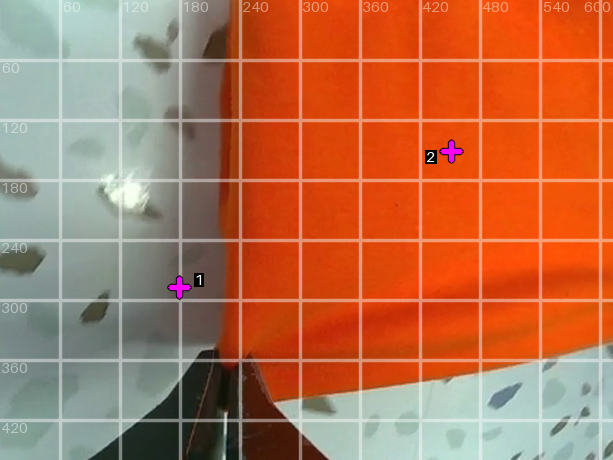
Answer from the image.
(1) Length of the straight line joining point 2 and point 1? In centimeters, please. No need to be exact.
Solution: They're about 9 cm apart.
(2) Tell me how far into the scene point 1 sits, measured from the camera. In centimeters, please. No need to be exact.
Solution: About 16 cm.
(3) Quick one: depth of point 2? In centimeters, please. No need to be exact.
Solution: Roughly 18 cm.
